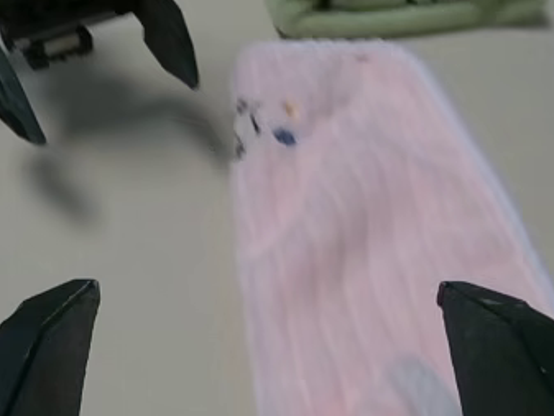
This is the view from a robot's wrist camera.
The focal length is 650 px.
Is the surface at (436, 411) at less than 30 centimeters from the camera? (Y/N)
Y
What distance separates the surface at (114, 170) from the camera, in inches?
12.4 inches
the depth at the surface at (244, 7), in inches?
17.8 inches
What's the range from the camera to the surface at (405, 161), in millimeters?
324 millimeters
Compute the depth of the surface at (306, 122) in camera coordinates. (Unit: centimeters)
34.8 centimeters
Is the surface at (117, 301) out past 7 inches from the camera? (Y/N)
Y
